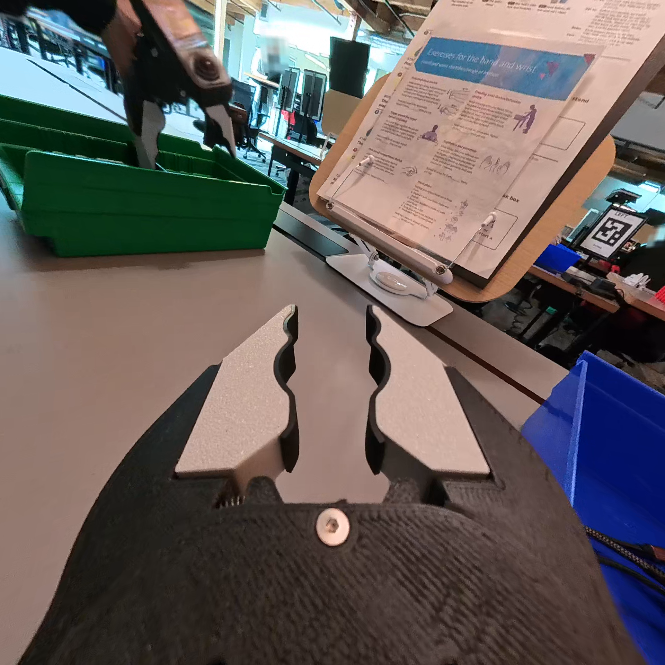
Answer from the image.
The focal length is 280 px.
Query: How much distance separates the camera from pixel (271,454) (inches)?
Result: About 2.7 inches
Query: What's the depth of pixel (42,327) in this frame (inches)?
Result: About 8.7 inches
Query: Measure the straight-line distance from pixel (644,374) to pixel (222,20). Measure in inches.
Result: About 319.8 inches
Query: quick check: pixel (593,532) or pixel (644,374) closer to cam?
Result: Pixel (593,532)
